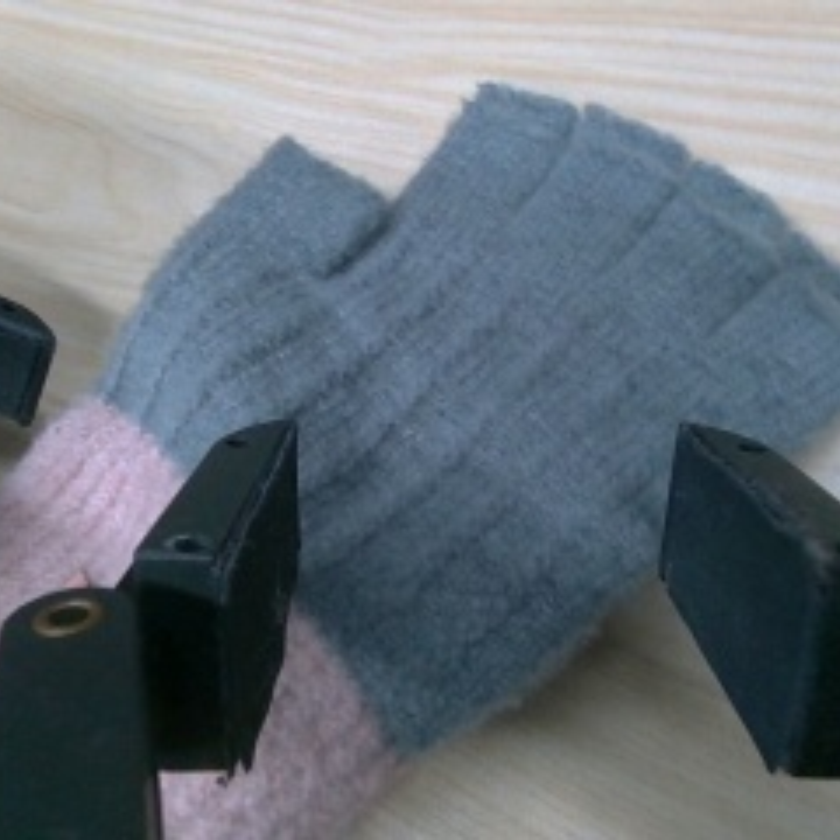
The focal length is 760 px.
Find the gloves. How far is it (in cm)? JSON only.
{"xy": [544, 351], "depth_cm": 13.9}
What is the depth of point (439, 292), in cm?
14.8
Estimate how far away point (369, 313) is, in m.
0.15
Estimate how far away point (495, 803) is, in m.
0.12
